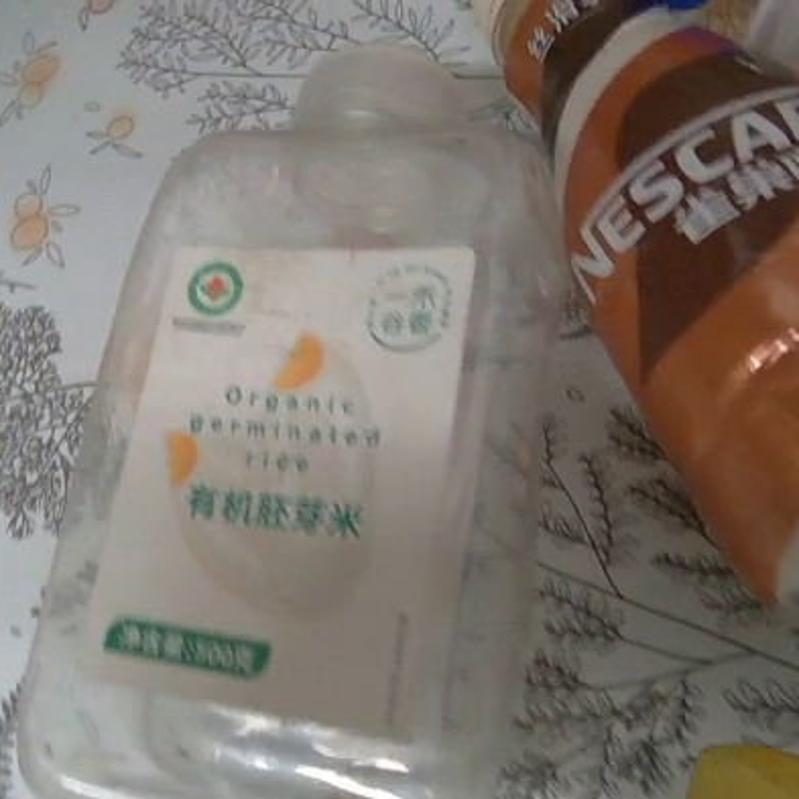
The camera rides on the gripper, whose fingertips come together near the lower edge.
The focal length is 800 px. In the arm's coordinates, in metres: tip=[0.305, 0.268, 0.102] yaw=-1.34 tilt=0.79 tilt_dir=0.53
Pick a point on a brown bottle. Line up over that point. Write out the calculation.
Brown bottle: at (726, 283)
Where the gripper would land: (356, 776)
Error right in the image ≈ 0.064 m
Error up in the image ≈ 0.072 m
Image right, in the arm's axes = (cos(yaw), sin(yaw)) = (cos(-1.34), sin(-1.34)) = (0.229, -0.973)
Image up, in the arm's axes = (-sin(yaw), cos(yaw)) = (0.973, 0.229)
Move = error right × image right + error up × image up = 0.064 × (0.229, -0.973) + 0.072 × (0.973, 0.229) = (0.085, -0.046) m
Goal = tip + move = (0.305, 0.268) + (0.085, -0.046) = (0.390, 0.222) m
Length of the move = √(0.085² + (-0.046)²) = 0.097 m
Lined up to begin with (within 0.02 m)? 0.097 ≥ 0.02, so no
